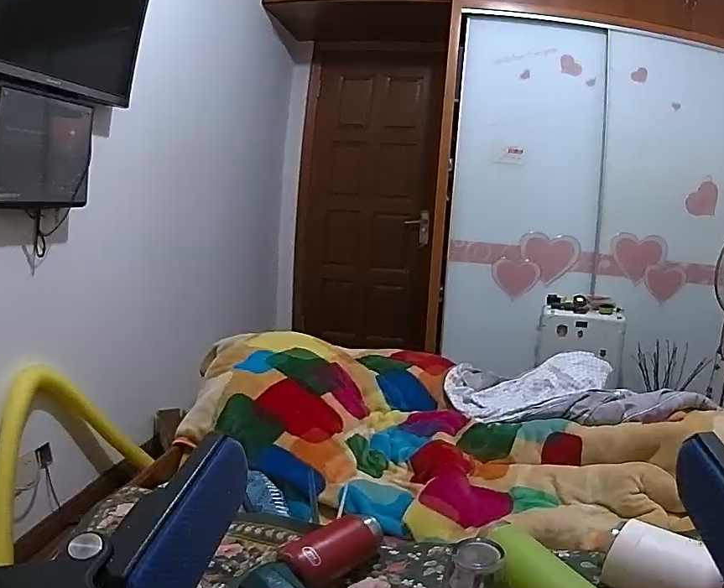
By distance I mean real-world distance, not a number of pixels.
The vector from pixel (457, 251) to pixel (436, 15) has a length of 1280 mm.
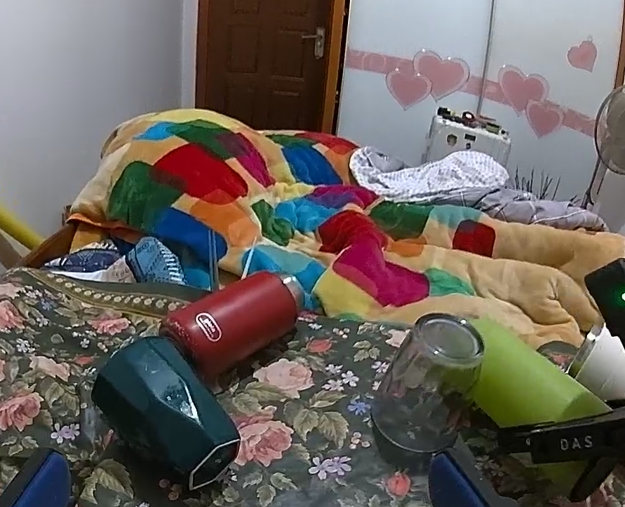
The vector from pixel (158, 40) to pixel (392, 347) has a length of 2519 mm.
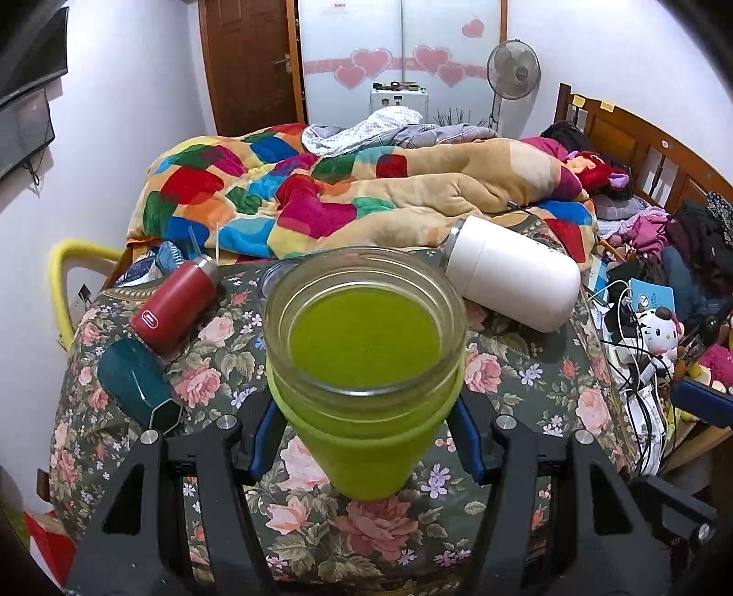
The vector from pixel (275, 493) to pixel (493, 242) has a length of 294 mm.
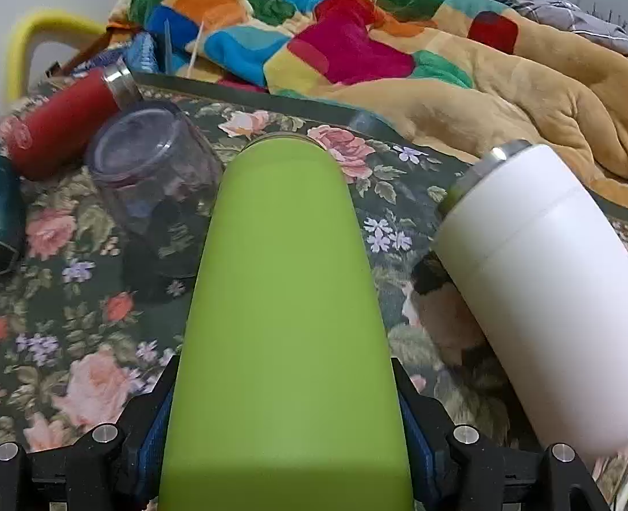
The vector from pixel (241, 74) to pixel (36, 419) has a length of 470 mm.
